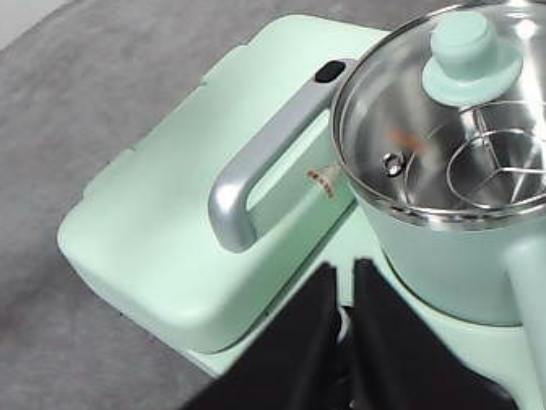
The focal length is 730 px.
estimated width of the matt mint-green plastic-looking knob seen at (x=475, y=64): 0.042 m
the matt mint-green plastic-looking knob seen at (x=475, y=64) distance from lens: 0.336 m
